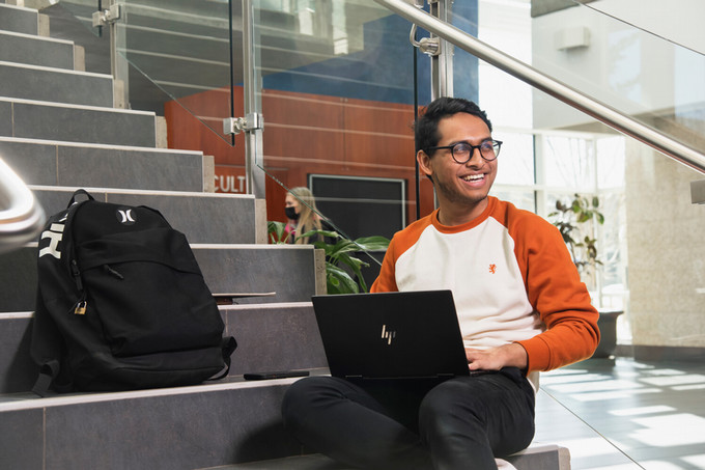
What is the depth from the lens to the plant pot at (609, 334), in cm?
243.9
